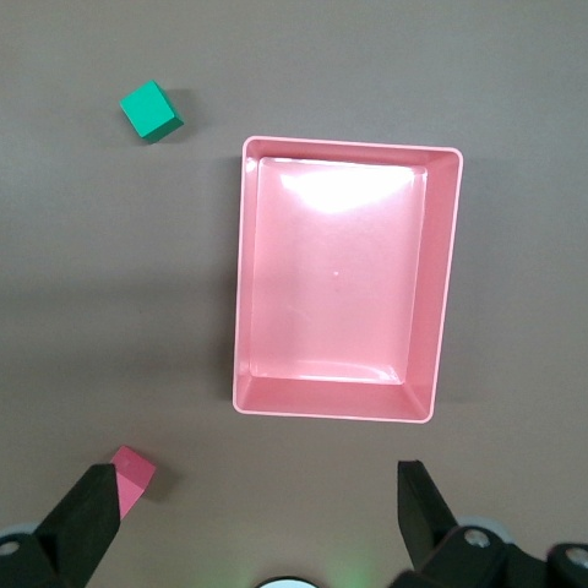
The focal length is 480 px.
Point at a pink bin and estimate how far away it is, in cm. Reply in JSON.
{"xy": [336, 404], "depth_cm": 59.8}
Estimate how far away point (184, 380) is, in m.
0.672
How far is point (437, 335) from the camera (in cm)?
55.6
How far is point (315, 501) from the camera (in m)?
0.706
